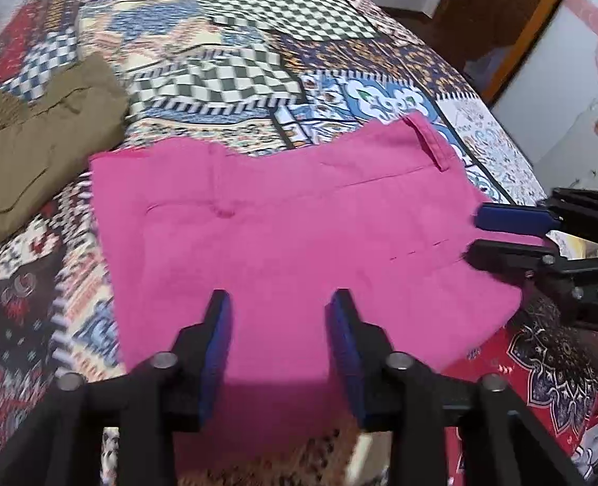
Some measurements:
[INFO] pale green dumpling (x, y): Not in this picture.
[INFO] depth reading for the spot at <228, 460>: 4.1 inches.
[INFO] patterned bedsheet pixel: <228, 37>
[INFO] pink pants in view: Yes.
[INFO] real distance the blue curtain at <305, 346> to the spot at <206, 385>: Not in frame.
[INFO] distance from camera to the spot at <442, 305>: 5.7 inches.
